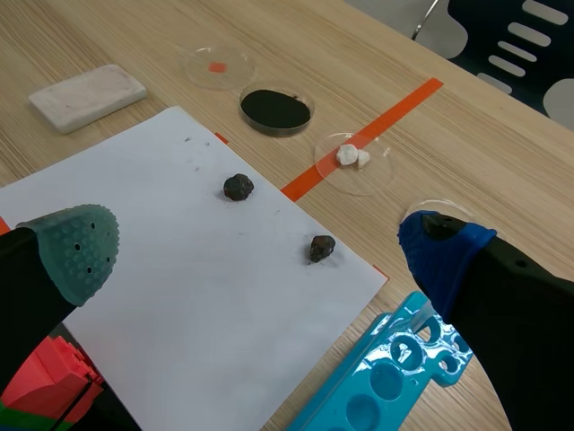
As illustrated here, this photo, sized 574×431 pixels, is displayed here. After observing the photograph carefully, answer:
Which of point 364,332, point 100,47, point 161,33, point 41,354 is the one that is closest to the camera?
point 41,354

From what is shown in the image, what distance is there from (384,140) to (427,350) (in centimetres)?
26.9

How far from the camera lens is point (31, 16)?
0.457m

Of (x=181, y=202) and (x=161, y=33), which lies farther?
(x=161, y=33)

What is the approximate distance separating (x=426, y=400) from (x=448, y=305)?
0.213m

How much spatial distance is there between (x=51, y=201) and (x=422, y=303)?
1.045 ft

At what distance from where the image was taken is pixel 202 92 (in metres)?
0.419

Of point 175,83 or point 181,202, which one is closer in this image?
point 181,202

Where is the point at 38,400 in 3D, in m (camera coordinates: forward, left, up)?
(0.201, 0.147, -0.108)

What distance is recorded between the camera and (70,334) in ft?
0.828

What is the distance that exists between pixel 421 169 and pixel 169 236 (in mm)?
280

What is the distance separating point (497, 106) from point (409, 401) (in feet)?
1.476

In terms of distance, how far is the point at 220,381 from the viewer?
25.0 cm

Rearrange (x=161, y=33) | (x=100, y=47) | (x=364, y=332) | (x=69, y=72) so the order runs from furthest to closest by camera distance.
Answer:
1. (x=161, y=33)
2. (x=100, y=47)
3. (x=69, y=72)
4. (x=364, y=332)

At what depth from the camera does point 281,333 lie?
27.5 cm

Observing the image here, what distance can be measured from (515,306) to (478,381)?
0.824ft

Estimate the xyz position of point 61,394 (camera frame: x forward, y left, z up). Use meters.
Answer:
(0.212, 0.142, -0.111)

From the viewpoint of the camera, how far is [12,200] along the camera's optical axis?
305 mm

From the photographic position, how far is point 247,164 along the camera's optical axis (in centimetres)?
36.5

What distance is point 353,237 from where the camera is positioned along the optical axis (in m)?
0.335

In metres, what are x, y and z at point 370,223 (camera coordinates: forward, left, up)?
(0.347, -0.077, -0.009)

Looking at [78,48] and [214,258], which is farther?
[78,48]

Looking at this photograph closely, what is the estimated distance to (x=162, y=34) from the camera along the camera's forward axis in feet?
1.554
